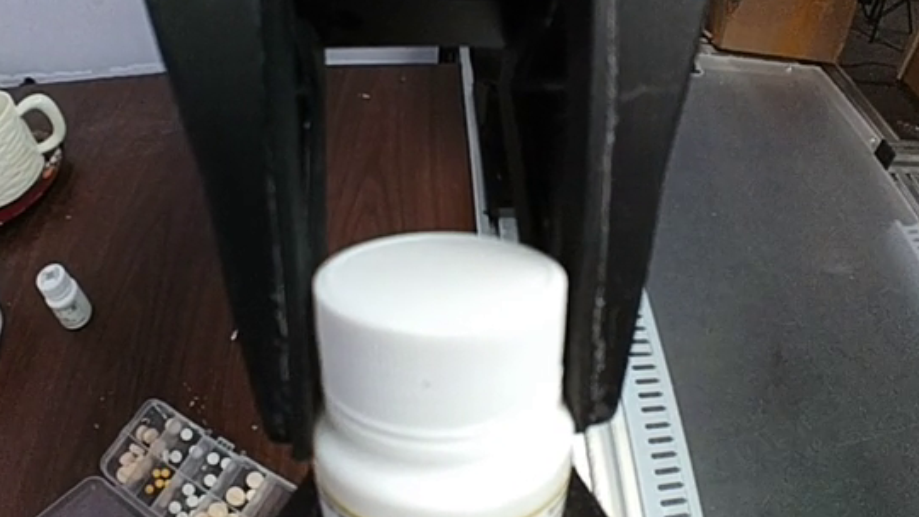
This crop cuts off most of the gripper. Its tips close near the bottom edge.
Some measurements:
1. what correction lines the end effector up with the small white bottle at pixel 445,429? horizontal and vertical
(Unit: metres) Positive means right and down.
[0.000, -0.043]
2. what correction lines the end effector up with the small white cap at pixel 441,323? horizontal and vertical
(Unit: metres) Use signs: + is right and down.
[0.000, -0.054]
